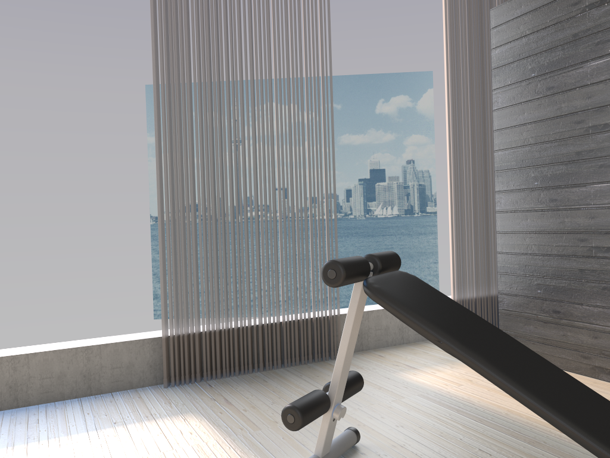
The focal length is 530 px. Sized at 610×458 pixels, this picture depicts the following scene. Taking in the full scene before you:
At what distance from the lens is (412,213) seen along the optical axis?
32231mm

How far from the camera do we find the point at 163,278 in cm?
283

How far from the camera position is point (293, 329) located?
3257 millimetres

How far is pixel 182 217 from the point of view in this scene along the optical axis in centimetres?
287

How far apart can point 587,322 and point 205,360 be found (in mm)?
2051

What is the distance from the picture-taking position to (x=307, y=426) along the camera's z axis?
2235 mm

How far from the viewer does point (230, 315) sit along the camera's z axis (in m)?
2.99

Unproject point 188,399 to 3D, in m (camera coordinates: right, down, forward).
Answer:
(-0.58, 0.85, 2.62)

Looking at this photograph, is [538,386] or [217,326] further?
[217,326]

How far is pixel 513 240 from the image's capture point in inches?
125

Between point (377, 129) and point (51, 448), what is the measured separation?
31465 millimetres

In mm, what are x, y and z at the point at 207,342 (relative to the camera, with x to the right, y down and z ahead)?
(-543, 626, 2930)

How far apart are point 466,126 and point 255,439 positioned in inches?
106

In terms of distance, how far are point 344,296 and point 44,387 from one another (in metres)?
30.3

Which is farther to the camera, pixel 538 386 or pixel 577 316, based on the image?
pixel 577 316

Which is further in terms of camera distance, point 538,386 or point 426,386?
point 426,386

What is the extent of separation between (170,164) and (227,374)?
3.96 feet

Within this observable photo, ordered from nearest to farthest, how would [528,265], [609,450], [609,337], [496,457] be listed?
1. [609,450]
2. [496,457]
3. [609,337]
4. [528,265]

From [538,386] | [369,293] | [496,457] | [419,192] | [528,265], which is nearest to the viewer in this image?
[538,386]

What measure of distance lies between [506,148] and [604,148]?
632 mm

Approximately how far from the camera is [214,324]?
2.97 meters

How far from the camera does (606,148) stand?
265 centimetres

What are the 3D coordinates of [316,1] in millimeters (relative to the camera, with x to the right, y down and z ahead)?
(68, -1397, 3247)
